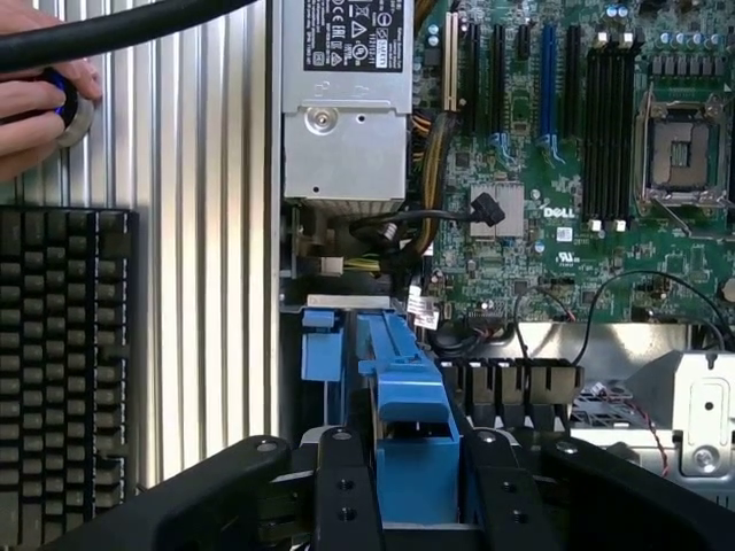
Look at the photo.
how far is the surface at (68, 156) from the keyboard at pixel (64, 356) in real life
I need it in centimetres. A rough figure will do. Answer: 18cm
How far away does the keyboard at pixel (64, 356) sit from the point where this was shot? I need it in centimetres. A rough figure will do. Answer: 37cm
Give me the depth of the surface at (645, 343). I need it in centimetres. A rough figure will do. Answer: 40cm
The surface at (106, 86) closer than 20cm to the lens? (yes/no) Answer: no
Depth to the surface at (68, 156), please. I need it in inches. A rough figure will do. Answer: 16in
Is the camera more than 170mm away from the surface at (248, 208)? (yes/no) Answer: yes
